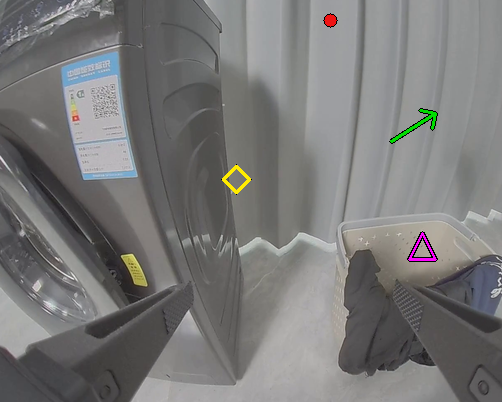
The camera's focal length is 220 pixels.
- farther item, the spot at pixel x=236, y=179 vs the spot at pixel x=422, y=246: the spot at pixel x=236, y=179
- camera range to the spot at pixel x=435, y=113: 0.62 metres
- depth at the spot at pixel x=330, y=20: 0.52 metres
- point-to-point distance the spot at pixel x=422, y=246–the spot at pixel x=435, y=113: 0.54 metres
